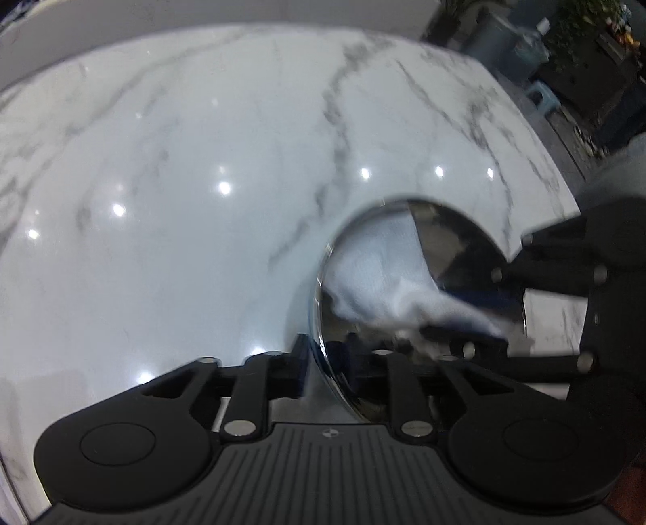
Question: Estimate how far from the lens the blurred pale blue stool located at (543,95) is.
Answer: approx. 134.4 cm

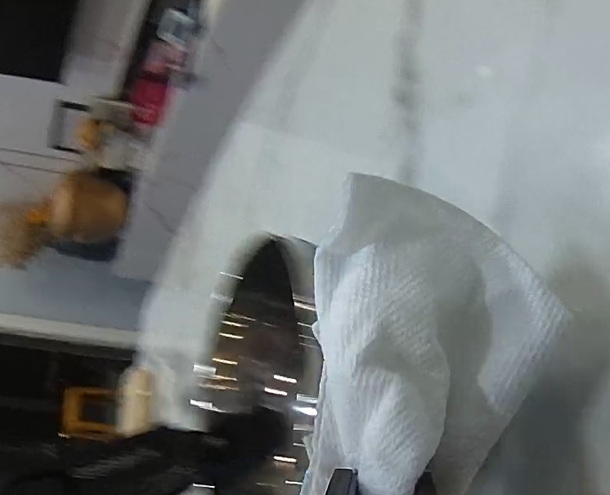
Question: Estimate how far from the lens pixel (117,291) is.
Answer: approx. 289.4 cm

